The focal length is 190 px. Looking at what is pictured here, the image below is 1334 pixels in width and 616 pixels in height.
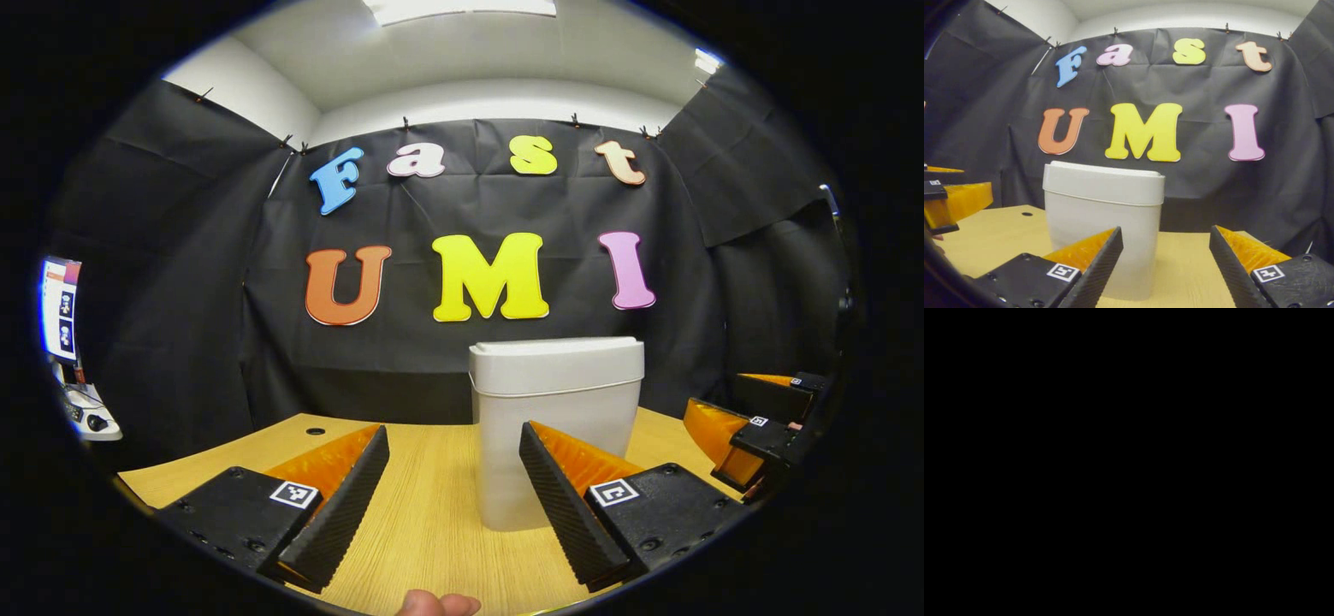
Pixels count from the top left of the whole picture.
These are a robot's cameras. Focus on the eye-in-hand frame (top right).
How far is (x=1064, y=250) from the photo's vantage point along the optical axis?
107 mm

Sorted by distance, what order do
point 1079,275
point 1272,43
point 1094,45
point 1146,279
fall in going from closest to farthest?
point 1079,275 → point 1146,279 → point 1272,43 → point 1094,45

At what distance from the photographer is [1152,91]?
87.0cm

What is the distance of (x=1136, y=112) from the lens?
86.9 centimetres

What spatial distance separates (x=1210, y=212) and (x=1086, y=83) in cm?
104.5

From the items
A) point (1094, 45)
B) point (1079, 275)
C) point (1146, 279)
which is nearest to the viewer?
point (1079, 275)

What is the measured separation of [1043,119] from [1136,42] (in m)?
0.820

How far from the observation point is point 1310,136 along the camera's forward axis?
534 mm

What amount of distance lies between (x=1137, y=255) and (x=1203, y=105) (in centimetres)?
78.4

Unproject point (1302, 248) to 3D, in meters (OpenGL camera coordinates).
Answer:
(0.842, -0.580, -0.460)

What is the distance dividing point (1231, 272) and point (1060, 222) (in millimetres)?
253

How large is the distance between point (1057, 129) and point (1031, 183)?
0.400 meters

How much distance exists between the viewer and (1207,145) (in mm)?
740

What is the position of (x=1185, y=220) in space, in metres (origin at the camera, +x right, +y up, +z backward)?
(0.236, -0.334, -0.717)

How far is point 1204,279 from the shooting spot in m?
0.317

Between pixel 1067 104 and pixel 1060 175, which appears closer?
pixel 1060 175

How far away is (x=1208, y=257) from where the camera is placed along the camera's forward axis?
0.441 m

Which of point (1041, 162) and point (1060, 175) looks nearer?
point (1060, 175)

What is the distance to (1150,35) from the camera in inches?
37.91

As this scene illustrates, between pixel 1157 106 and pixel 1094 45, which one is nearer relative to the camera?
pixel 1157 106

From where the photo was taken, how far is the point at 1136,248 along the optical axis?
23.9cm

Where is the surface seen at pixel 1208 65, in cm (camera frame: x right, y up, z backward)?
(40.4, 55.4, -80.6)

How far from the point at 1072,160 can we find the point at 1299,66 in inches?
56.73
